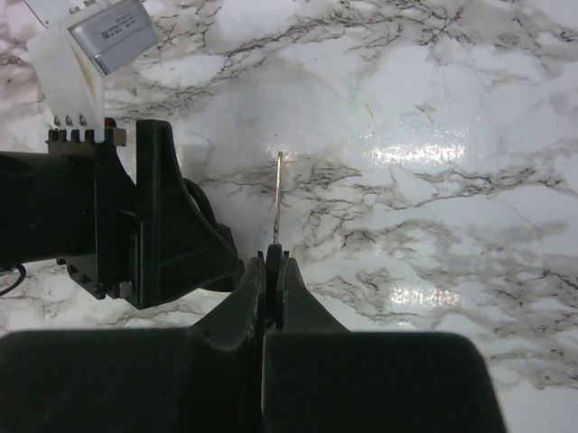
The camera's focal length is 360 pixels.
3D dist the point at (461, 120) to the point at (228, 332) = 0.252 m.
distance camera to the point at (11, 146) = 0.335 m.
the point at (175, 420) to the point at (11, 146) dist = 0.406 m.
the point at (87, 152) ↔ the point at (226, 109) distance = 0.140 m.
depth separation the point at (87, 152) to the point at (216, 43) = 0.116 m.
